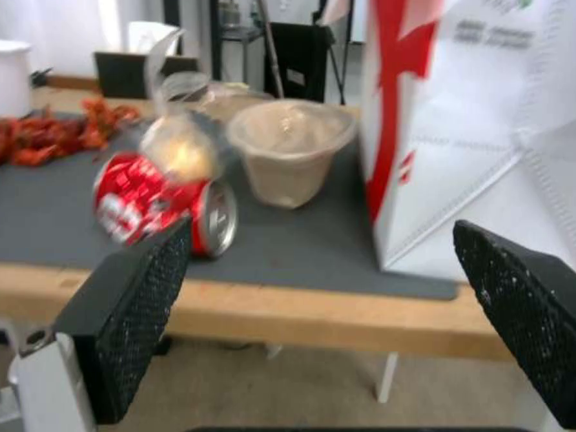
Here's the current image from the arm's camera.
- Is the point at (293,323) further away from the camera than the point at (48,222)? Answer yes or no.
- no
- Is the point at (516,329) further away from the camera than the point at (449,380)? Answer yes or no.
- no
- Is the point at (137,419) further away from the camera than the point at (218,122)? Answer yes or no.
- yes
- What's the z-distance of the point at (288,384) from the camera?
- The point at (288,384) sits about 118.6 cm away.
- Measure the point at (137,419) to the point at (288,384), straight line.
- Approximately 51.8 cm.
